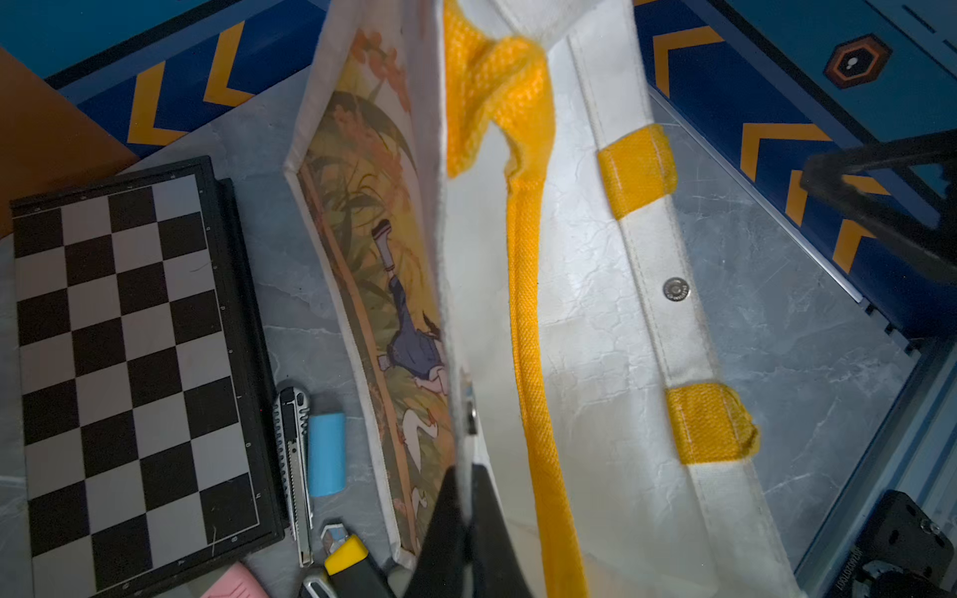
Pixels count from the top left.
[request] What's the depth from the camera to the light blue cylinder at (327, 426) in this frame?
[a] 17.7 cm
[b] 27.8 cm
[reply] b
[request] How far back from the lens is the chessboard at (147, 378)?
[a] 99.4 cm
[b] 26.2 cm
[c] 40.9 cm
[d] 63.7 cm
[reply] b
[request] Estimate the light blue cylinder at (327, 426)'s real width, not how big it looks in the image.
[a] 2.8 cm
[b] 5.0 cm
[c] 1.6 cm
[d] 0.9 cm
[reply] a
